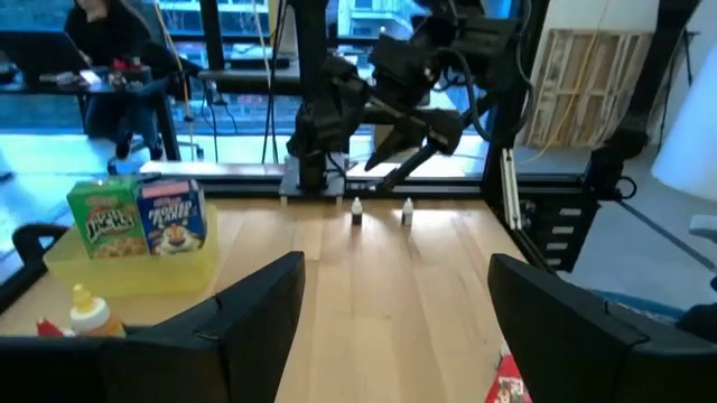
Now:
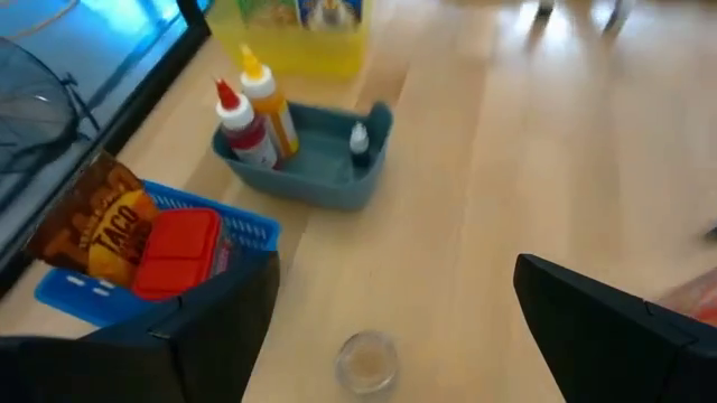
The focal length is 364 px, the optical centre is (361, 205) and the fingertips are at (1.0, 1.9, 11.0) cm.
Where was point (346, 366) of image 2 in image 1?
out of view
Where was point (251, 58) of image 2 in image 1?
[83, 293]
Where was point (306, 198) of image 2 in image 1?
out of view
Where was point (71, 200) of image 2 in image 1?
out of view
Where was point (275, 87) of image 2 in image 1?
[109, 316]
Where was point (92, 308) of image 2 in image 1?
out of view
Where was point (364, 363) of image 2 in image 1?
out of view
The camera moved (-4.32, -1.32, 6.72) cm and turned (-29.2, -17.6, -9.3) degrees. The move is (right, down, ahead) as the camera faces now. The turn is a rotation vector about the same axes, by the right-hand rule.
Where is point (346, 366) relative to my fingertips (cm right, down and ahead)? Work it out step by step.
In image 1: out of view, so can't triangulate
Depth ≈ 27.8 cm
Right of the camera = (x - centre x) × depth / focal length = (346 - 361) × 27.8 / 364 = -1.1 cm
Down from the camera = (y - centre y) × depth / focal length = (366 - 205) × 27.8 / 364 = 12.3 cm
From the fingertips = (right, down, depth) - fingertips = (-1.1, 12.3, 27.8) - (1.0, 1.9, 11.0) = (-2.1, 10.4, 16.8) cm
Would closing now pinch that exact spot? no
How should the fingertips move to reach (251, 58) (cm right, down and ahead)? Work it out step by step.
In image 1: (83, 293)
Lens distortion: small, but there's too little parallax to triangulate reliably
Depth ≈ 29.7 cm
Right of the camera ≈ -9.1 cm
Down from the camera ≈ -12.1 cm
From the fingertips = (right, down, depth) - fingertips = (-9.1, -12.1, 29.7) - (1.0, 1.9, 11.0) = (-10.1, -14.0, 18.7) cm
Would closing now pinch that exact spot? no
